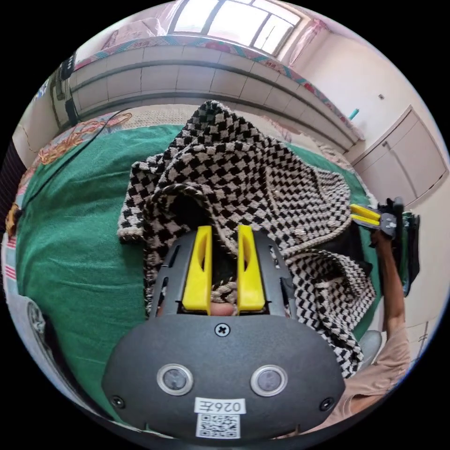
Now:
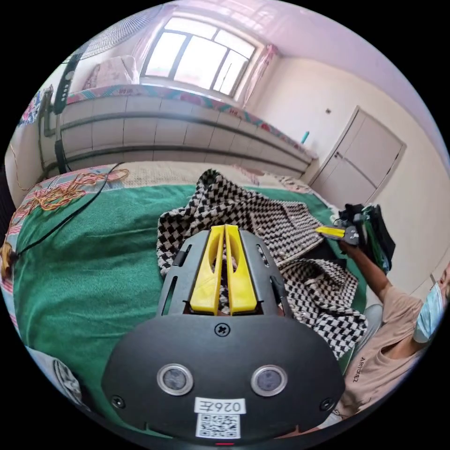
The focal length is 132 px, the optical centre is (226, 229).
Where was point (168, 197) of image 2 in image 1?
[160, 137]
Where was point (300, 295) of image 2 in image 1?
[303, 297]
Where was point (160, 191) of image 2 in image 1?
[154, 131]
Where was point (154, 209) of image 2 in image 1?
[137, 149]
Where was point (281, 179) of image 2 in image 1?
[321, 146]
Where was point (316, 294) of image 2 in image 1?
[324, 304]
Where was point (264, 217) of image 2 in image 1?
[285, 177]
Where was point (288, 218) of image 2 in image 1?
[318, 188]
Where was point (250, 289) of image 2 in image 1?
moved
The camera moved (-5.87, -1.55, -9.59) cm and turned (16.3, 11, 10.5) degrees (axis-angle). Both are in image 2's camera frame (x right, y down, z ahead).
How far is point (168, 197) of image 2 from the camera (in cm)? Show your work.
In image 1: (160, 137)
Lens distortion: too large to triangulate
Depth ≈ 33.1 cm
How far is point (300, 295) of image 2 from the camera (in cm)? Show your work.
In image 1: (303, 297)
Lens distortion: too large to triangulate
Depth ≈ 27.0 cm
